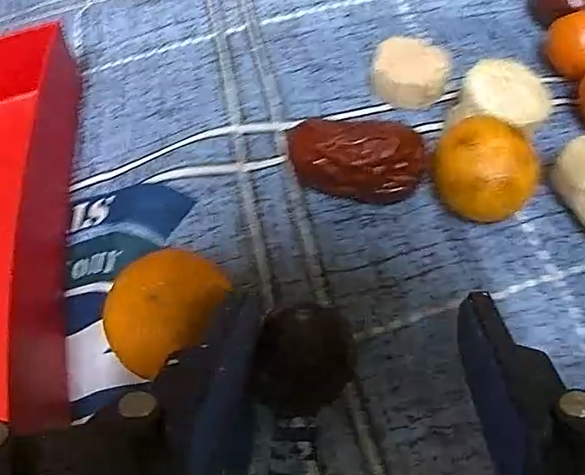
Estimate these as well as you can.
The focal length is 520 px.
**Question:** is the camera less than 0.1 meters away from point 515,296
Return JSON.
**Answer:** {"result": false}

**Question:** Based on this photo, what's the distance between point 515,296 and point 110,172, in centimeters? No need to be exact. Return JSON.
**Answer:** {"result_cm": 14}

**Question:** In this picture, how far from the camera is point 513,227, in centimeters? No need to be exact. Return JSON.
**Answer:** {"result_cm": 15}

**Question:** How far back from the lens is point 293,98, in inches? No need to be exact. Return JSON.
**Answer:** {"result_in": 8}

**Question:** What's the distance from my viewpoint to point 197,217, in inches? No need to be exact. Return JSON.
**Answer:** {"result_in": 7}

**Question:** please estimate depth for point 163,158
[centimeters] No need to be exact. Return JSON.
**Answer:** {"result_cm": 18}

